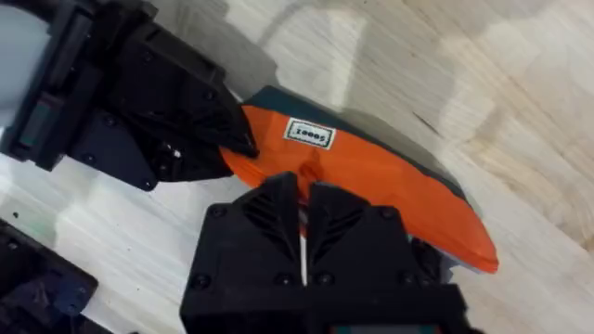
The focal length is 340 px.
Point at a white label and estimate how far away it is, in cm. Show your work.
Location: (306, 133)
Edges: (285, 127), (333, 139)
Apparent size = √((333 − 285)² + (139 − 127)²) = 49 px
Physical size ≈ 3.7 cm
Distance = focal length × physical size ÷ apparent size = 340 × 3.7 ÷ 49 = 25.7 cm
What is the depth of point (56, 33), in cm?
14.9
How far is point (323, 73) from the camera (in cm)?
28.0
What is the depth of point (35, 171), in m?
0.36
